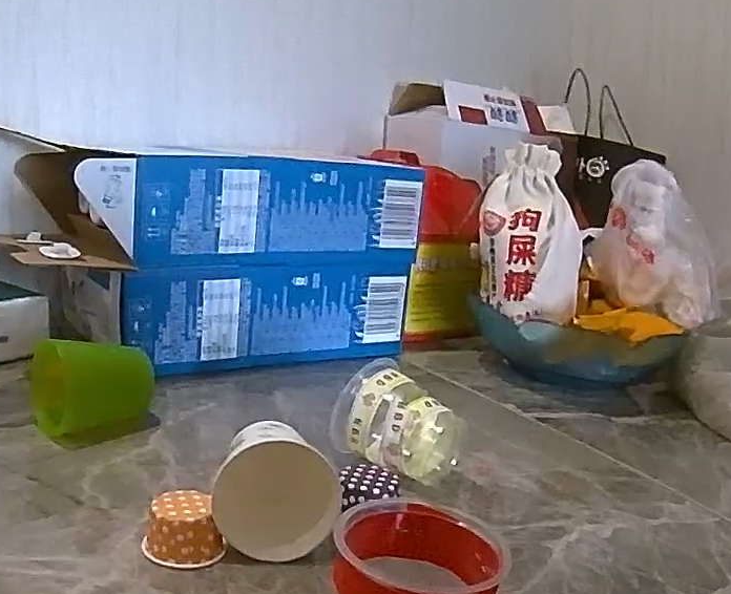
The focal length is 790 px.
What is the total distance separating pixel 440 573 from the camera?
0.332 meters

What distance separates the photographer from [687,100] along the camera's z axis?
1160mm

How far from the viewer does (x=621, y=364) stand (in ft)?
2.470

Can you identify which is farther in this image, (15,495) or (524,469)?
(524,469)

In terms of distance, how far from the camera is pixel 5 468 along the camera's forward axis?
50.0 centimetres

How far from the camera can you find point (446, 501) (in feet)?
1.704

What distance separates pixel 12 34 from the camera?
31.61 inches

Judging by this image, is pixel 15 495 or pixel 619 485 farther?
pixel 619 485

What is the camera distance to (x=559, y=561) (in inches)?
17.83

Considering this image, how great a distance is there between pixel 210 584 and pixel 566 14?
120.8 cm

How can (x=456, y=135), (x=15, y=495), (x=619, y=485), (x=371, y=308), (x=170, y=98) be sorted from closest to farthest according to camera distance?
(x=15, y=495) → (x=619, y=485) → (x=371, y=308) → (x=170, y=98) → (x=456, y=135)

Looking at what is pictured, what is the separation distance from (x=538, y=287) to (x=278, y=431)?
40.4cm

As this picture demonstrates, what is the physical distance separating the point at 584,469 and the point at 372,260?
1.066ft

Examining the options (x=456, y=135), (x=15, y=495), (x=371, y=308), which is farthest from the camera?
(x=456, y=135)

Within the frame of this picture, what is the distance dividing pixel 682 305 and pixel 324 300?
0.371 m

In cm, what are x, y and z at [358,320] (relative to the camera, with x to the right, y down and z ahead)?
(-0.7, 2.5, 82.5)

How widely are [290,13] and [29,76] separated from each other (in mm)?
354

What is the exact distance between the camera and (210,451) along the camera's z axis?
563mm

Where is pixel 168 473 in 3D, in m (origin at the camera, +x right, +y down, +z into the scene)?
(-0.135, 0.120, 0.518)

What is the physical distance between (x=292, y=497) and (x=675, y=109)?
3.369 feet

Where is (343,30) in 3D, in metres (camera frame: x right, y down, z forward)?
(-0.023, -0.379, 1.063)

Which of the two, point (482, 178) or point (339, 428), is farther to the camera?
point (482, 178)

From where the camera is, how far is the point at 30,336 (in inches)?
29.26
